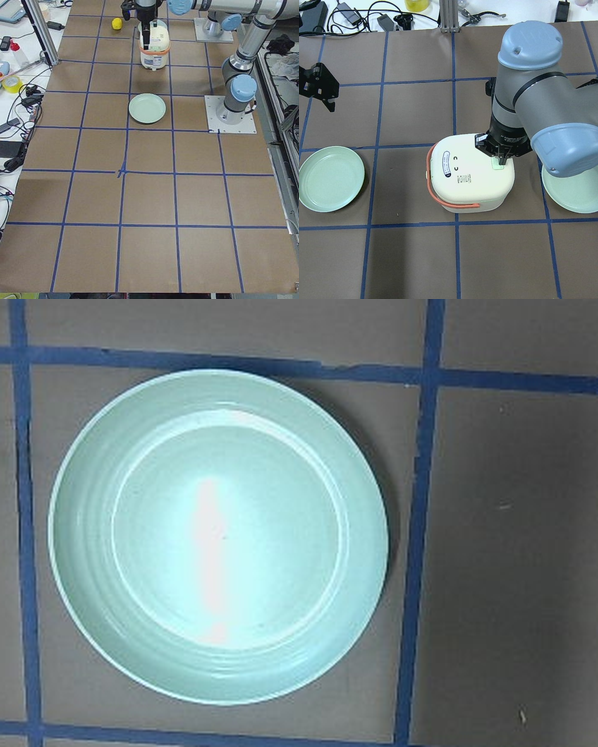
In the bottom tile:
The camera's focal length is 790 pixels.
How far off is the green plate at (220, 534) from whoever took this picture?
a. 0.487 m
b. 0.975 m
a.
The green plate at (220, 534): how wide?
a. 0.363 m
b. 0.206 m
b.
